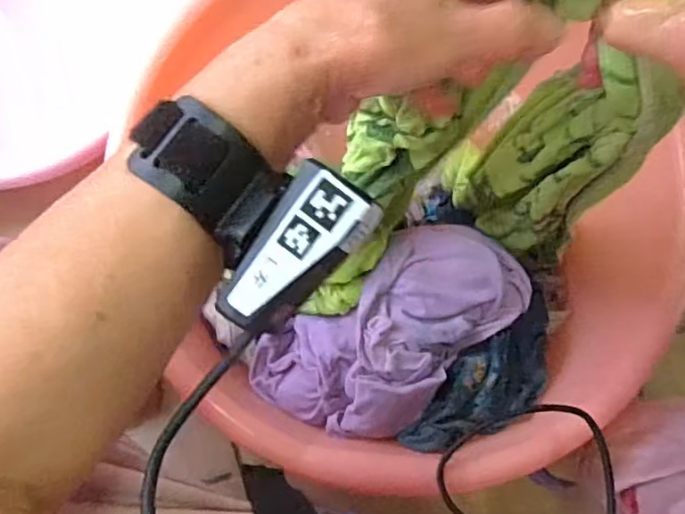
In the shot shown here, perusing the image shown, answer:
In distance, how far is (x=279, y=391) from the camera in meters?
0.52

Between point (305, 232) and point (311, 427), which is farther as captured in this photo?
point (311, 427)

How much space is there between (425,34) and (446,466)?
1.116 feet

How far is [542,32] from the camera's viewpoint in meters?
0.26

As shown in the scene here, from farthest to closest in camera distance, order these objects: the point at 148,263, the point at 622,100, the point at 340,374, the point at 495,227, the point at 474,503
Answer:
the point at 474,503, the point at 495,227, the point at 340,374, the point at 622,100, the point at 148,263

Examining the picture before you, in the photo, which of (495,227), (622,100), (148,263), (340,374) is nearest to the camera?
(148,263)

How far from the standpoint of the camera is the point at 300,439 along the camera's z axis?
1.601 feet

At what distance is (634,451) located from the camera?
1.677 ft

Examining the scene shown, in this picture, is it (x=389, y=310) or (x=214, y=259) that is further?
(x=389, y=310)

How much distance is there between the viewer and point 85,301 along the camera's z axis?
0.22 meters

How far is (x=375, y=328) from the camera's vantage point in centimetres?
48.8

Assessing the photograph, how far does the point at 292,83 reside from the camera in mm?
236

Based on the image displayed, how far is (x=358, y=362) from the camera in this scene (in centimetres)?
48.9

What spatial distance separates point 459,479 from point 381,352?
0.11 meters

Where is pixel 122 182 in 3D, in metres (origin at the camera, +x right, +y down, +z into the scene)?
(-0.080, -0.027, 0.227)

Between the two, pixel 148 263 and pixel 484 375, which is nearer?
pixel 148 263

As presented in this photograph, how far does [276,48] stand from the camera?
0.767 ft

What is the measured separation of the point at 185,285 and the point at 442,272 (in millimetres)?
302

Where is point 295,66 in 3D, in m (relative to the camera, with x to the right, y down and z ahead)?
(-0.017, -0.071, 0.234)

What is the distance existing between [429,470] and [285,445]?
11.1 centimetres

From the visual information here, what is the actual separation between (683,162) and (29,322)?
0.53m

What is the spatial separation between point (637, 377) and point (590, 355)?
0.137 ft

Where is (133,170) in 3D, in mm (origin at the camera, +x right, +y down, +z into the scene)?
(-76, -31, 226)
